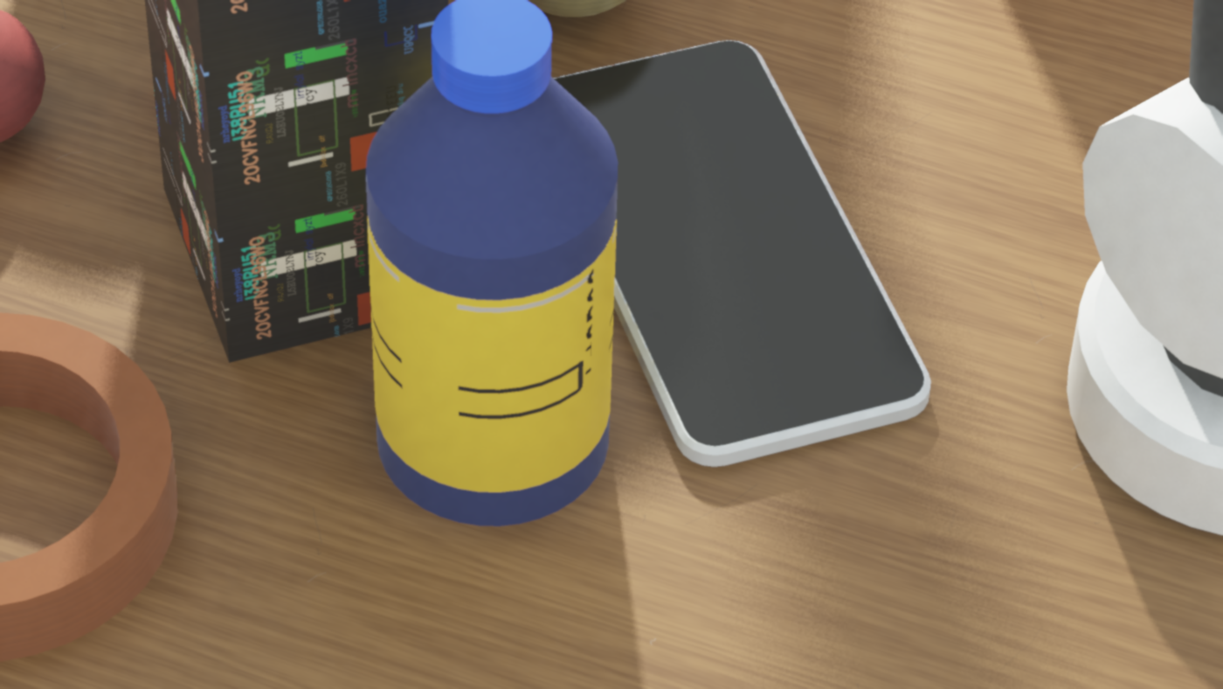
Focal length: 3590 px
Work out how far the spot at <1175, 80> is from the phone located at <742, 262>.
163 millimetres
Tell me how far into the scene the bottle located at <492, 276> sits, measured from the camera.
916 millimetres
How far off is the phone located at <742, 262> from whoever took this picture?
1049 millimetres
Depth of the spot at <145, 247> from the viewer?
1058 millimetres
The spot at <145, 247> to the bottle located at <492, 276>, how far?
179 millimetres
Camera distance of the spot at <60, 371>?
998 millimetres
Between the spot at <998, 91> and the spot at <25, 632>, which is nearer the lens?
The spot at <25, 632>
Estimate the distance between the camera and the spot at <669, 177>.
1071 millimetres
